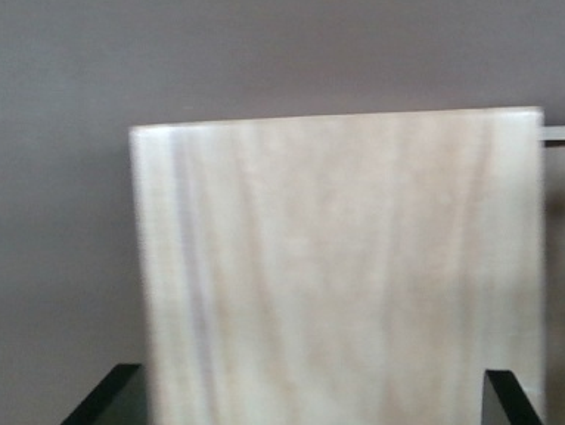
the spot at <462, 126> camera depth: 13.6 inches.
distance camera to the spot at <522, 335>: 14.3 inches.
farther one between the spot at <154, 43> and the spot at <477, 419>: The spot at <154, 43>.
